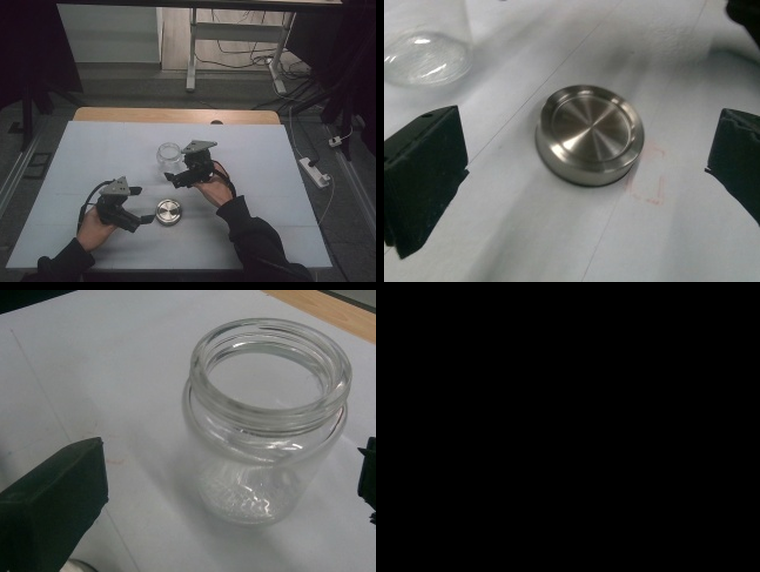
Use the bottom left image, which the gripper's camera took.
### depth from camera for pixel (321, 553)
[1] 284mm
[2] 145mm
2

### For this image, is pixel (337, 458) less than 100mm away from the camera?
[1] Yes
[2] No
2

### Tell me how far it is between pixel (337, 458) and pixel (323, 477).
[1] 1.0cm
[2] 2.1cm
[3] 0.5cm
2

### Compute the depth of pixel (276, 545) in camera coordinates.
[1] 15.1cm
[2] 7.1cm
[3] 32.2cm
1

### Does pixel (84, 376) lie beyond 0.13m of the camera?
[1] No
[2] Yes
2

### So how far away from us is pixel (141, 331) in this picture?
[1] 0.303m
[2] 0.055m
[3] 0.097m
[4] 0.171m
1

